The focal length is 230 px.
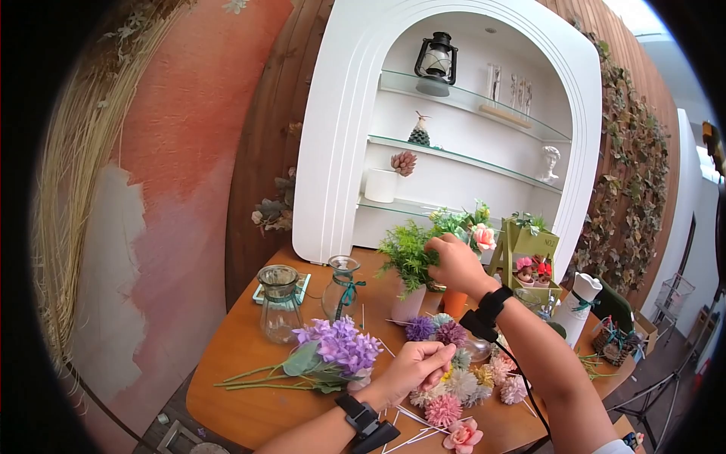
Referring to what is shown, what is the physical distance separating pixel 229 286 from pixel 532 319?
1.223 meters

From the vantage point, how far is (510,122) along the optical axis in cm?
70.7

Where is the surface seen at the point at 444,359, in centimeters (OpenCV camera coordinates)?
(8.5, 15.9, 26.5)

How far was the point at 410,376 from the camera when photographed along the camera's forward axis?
9.81 inches

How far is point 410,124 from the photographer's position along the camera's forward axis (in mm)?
749

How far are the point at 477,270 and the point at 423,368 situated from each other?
0.569ft

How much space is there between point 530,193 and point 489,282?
75.4cm

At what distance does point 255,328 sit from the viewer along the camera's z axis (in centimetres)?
39.2

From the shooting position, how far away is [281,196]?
0.792 metres

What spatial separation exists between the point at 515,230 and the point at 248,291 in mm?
750

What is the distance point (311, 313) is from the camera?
0.540 meters

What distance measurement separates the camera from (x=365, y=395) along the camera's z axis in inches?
9.57

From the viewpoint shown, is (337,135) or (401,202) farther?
(401,202)

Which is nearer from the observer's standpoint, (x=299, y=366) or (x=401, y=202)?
(x=299, y=366)

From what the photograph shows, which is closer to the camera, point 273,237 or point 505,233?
point 505,233

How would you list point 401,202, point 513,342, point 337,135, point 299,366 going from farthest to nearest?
1. point 401,202
2. point 337,135
3. point 299,366
4. point 513,342

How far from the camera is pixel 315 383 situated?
0.316 m

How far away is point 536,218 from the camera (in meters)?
0.615

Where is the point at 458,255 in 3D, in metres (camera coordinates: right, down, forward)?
(0.129, 0.029, 0.365)

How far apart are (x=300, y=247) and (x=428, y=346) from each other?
53.5cm

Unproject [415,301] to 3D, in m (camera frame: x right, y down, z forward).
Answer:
(0.081, 0.146, 0.506)

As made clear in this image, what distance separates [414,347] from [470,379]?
0.169 metres

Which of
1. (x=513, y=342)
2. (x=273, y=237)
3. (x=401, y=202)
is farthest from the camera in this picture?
(x=273, y=237)
